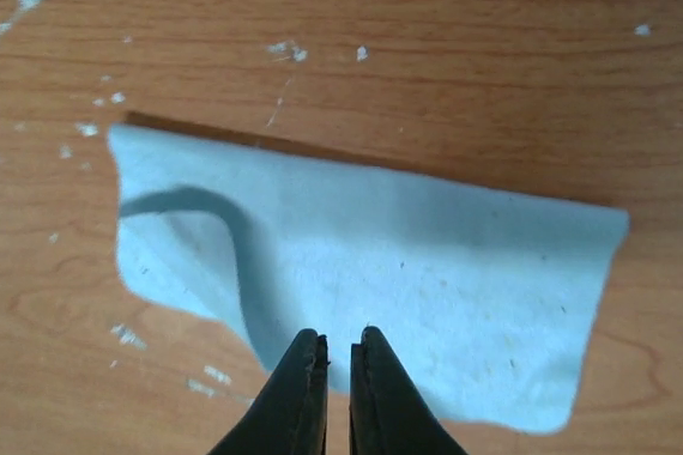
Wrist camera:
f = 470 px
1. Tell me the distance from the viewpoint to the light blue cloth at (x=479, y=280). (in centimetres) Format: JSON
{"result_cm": 12.7}
